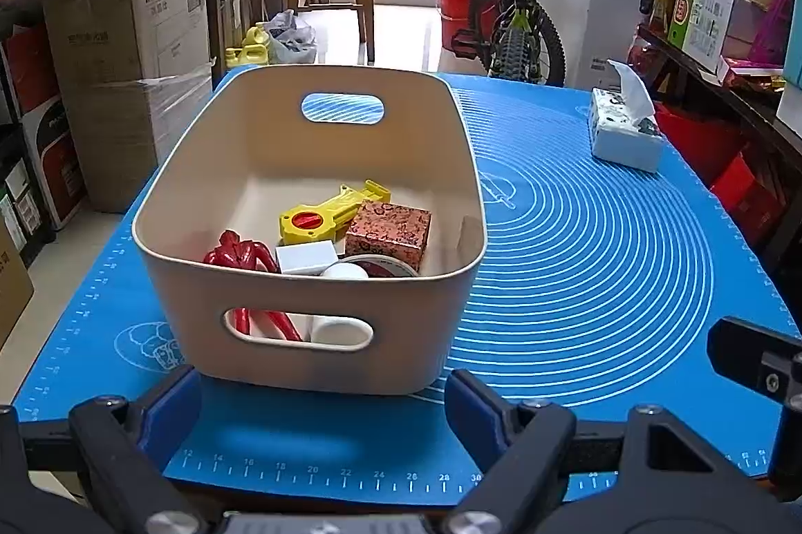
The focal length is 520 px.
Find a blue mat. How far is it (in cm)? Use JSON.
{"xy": [588, 272], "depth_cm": 41.7}
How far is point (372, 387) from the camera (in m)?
0.308
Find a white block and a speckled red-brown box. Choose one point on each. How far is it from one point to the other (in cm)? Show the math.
White block: at (305, 257), depth ≈ 39.3 cm
Speckled red-brown box: at (390, 231), depth ≈ 39.3 cm
Gap in the image plane ≈ 6.8 cm
Depth gap = 39.3 - 39.3 = 0.0 cm
Total distance = √(gap in the image plane² + depth gap²) = √(6.8² + 0.0²) = 6.8 cm
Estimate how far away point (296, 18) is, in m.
1.966
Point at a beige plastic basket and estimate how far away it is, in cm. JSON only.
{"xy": [255, 146], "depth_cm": 50.4}
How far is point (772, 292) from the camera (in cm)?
38.6
